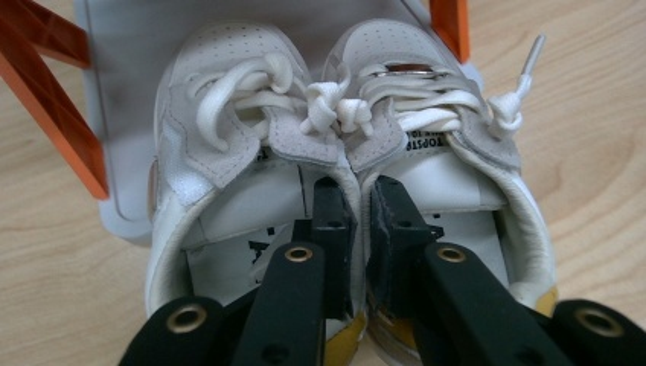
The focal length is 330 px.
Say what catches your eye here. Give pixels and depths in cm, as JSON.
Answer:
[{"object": "rack", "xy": [107, 153], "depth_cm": 20.2}]

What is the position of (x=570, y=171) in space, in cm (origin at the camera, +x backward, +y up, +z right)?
(-19.1, 0.7, 14.4)

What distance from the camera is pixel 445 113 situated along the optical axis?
0.112 meters

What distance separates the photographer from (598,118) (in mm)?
205

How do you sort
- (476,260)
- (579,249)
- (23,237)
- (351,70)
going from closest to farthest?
(476,260)
(351,70)
(579,249)
(23,237)

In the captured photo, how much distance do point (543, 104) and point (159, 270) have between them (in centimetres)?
23.5

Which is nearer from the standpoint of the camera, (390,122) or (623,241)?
(390,122)

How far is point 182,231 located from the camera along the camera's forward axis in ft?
0.298

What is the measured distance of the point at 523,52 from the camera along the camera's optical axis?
23.0 centimetres

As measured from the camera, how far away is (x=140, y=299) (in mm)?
174

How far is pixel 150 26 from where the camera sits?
249mm

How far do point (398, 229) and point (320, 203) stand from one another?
0.074 feet

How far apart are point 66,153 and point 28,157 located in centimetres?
7.6

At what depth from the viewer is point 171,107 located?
0.117 m

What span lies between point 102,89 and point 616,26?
363 mm

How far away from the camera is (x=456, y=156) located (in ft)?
0.357

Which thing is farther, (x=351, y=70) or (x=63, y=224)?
(x=63, y=224)

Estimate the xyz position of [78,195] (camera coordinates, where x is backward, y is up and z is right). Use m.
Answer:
(-0.202, -0.008, -0.151)
